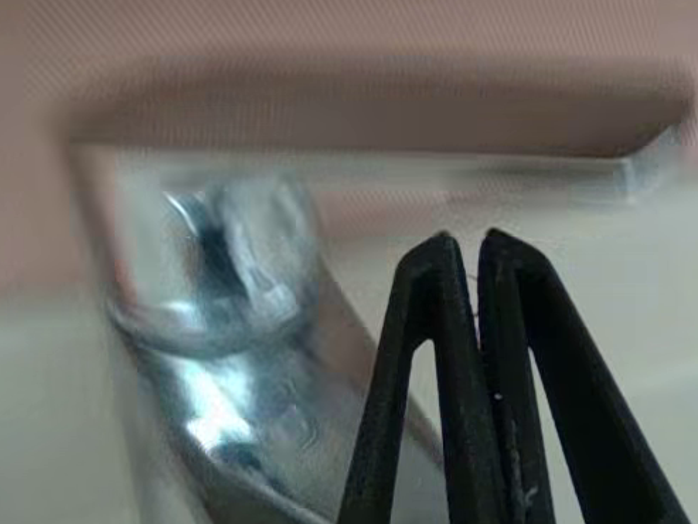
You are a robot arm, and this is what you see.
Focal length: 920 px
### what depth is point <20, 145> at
22 centimeters

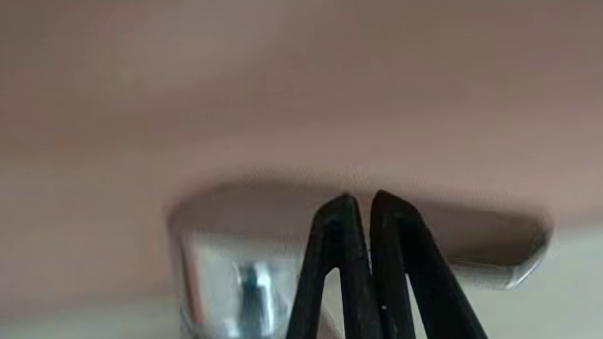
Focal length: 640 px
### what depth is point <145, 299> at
26 centimeters

